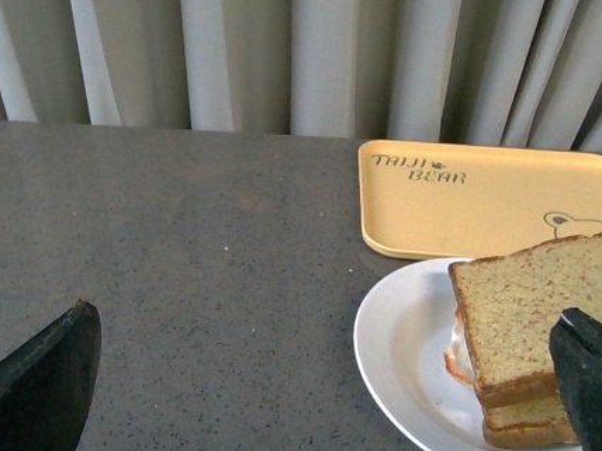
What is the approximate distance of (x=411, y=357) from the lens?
0.410 metres

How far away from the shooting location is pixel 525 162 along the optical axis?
2.260 feet

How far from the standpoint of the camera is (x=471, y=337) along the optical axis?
14.15 inches

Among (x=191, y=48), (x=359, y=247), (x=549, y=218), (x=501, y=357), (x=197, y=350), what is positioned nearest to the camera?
(x=501, y=357)

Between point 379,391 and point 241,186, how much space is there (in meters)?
0.323

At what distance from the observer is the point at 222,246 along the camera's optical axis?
0.523 meters

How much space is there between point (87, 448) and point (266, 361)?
0.429ft

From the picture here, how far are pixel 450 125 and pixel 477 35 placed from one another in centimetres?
12.3

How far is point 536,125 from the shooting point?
711 mm

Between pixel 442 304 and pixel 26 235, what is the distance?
1.267 feet

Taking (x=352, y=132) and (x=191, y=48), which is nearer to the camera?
(x=191, y=48)

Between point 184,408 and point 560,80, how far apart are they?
56.4 cm

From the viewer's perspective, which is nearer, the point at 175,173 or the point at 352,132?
the point at 175,173

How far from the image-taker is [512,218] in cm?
58.3

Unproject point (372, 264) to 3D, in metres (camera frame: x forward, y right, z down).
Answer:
(0.509, 0.063, 0.035)

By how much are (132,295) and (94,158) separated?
271mm

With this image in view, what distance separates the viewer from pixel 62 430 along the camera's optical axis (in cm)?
8.5

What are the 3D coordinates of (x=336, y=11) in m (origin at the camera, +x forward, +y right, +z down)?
(0.614, 0.039, -0.236)

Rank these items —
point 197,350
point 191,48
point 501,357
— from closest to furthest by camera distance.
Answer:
point 501,357 < point 197,350 < point 191,48

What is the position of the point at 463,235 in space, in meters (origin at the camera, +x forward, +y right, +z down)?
(0.555, 0.157, 0.009)

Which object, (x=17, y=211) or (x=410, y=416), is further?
(x=17, y=211)

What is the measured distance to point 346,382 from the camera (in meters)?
0.396

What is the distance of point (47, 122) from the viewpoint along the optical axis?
2.420 feet
